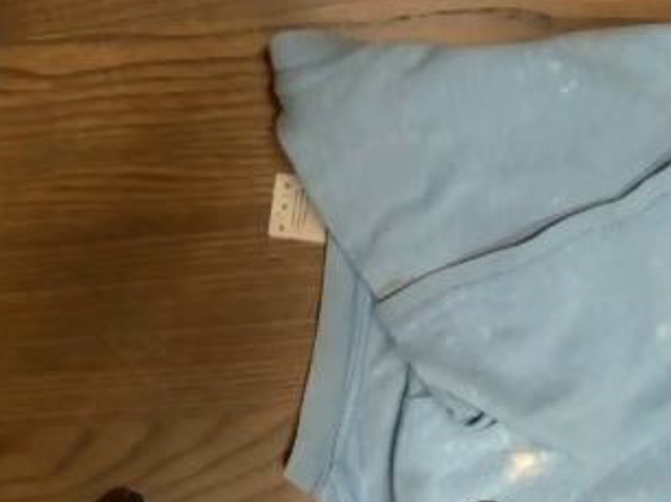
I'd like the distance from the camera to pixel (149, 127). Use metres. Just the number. 0.279
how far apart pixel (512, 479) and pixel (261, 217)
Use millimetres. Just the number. 166
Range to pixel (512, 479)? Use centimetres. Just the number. 32.5
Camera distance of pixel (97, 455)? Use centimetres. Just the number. 31.0
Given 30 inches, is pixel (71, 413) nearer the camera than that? yes
